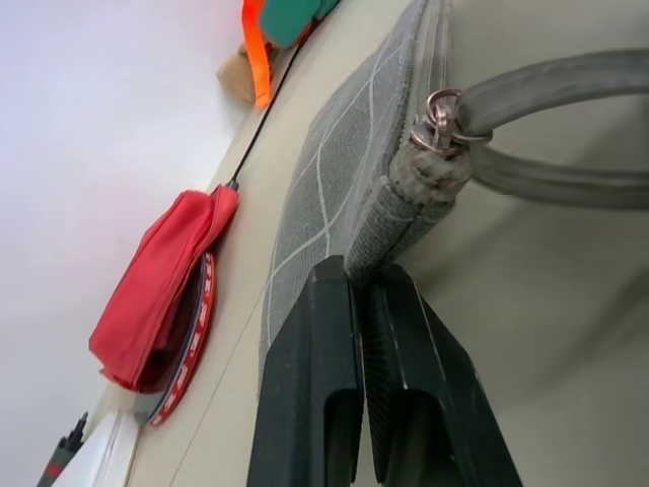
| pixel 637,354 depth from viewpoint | 8.0 centimetres |
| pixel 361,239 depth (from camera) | 7.2 centimetres |
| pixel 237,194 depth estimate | 39.5 centimetres |
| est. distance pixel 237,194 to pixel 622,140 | 34.1 centimetres |
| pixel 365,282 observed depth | 7.7 centimetres |
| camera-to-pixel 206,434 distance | 24.7 centimetres |
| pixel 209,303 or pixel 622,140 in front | pixel 622,140 |
